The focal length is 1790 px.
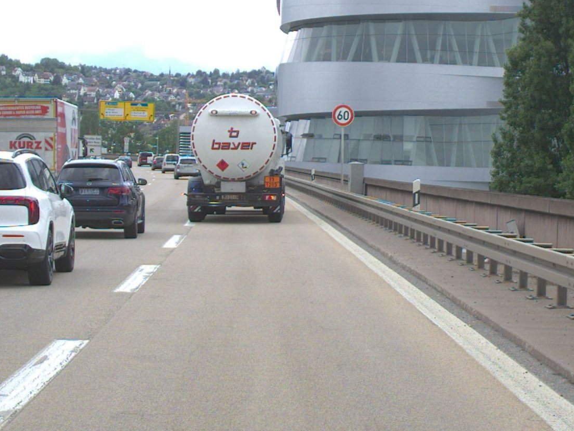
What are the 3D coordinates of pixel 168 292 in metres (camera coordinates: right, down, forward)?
(-1.43, 0.92, 21.53)

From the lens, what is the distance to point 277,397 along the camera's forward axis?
1190 cm

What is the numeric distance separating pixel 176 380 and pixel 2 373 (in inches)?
50.7

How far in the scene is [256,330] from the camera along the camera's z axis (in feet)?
54.9

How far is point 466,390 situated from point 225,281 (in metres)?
11.7

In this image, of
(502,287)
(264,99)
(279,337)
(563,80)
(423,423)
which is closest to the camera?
(423,423)

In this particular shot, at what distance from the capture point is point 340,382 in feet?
42.1

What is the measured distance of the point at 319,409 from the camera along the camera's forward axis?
11.2 metres

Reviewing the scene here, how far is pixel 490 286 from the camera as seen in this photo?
22044 millimetres

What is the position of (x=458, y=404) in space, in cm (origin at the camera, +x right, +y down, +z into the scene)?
(111, 121, 1164)

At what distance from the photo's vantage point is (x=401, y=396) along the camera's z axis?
474 inches

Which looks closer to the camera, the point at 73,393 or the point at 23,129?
the point at 73,393

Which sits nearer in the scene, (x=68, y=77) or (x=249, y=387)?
(x=249, y=387)

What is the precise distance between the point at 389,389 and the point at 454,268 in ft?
45.1

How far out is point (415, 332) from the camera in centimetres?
1666

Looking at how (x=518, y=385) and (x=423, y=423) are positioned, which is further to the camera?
(x=518, y=385)

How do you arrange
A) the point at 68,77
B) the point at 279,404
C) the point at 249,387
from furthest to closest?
1. the point at 68,77
2. the point at 249,387
3. the point at 279,404

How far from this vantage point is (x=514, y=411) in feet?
37.2

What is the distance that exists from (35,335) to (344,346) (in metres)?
2.77

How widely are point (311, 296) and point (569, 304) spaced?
3.20 m

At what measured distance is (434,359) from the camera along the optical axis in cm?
1439

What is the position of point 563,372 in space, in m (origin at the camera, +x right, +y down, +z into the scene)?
(2.09, 1.17, 13.56)

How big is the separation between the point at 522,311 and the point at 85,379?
22.8ft
